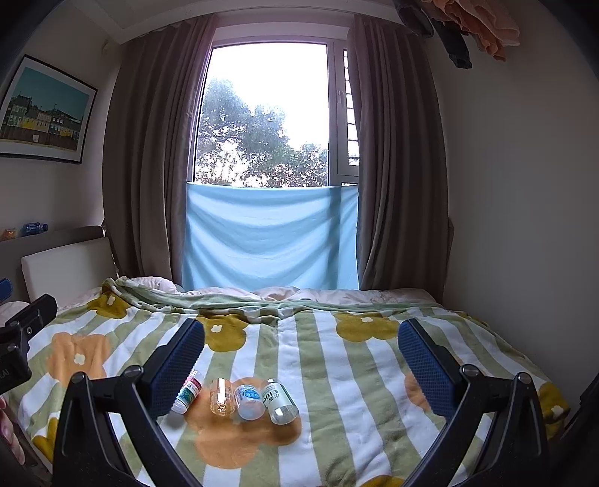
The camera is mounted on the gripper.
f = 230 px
[INFO] camera depth of the spot at pixel 473,292: 95 centimetres
[INFO] camera depth of the spot at pixel 401,91: 103 centimetres
[INFO] camera depth of the spot at pixel 216,176: 130 centimetres
